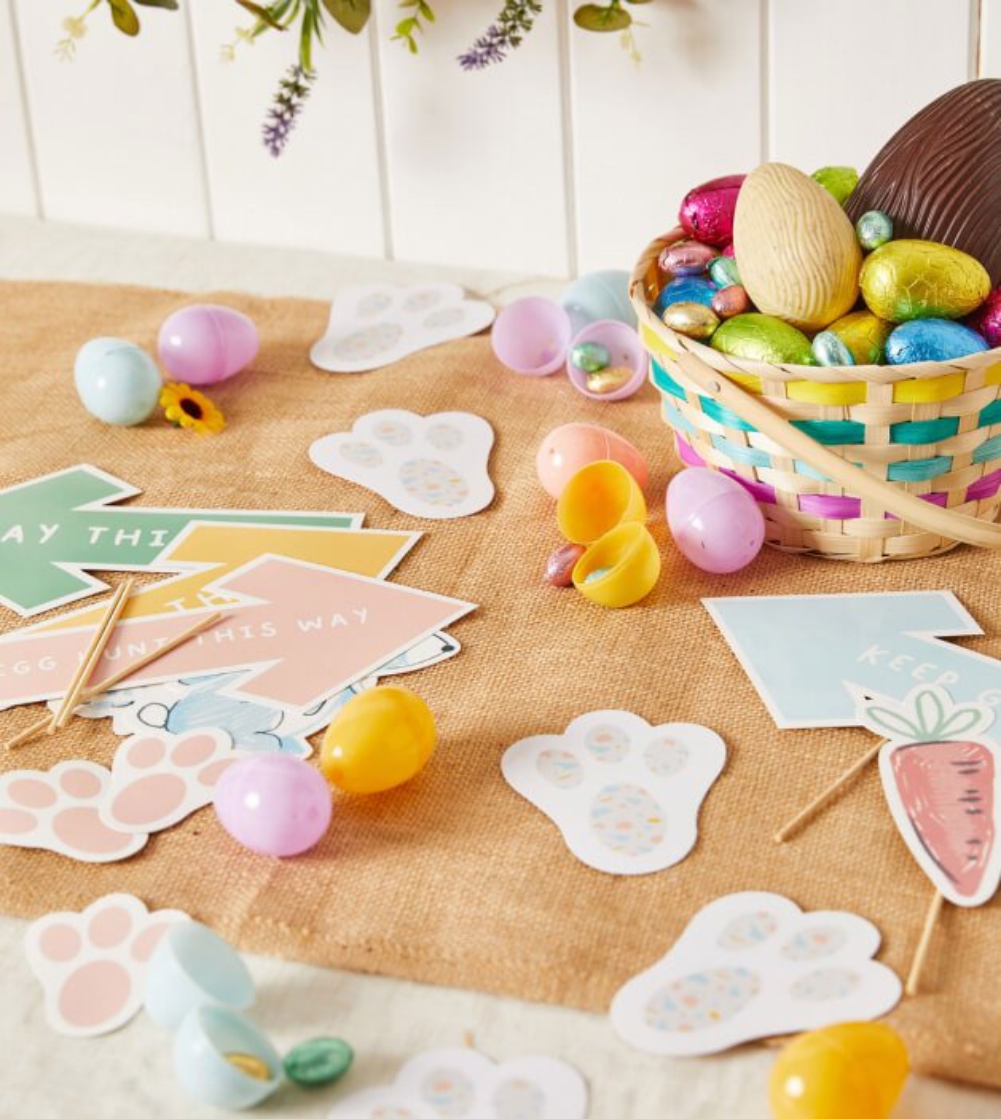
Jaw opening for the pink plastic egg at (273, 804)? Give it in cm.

Around 4.8 centimeters

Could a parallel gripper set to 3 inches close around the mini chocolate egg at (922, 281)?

Yep

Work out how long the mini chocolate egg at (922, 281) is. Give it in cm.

Around 6.8 centimeters

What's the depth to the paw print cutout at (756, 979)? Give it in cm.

Around 110.7 centimeters

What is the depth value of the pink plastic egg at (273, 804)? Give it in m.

Around 1.176 meters

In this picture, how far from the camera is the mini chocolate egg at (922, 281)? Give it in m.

Around 1.305 meters

